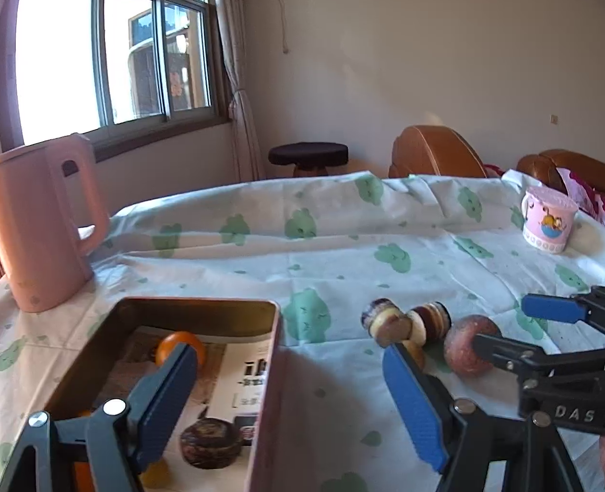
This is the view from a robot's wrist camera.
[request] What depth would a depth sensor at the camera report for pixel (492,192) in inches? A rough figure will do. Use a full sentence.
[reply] The depth of pixel (492,192) is 17in.
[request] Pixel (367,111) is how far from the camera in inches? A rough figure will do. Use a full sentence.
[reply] Pixel (367,111) appears at a camera distance of 89in.
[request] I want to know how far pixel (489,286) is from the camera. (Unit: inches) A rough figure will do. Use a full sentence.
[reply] The distance between the lens and pixel (489,286) is 11in.
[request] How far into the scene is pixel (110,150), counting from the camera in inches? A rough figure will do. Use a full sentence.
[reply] From the viewpoint of this photo, pixel (110,150) is 43in away.
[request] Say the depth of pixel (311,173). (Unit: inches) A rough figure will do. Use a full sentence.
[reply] Pixel (311,173) lies at roughly 83in from the camera.
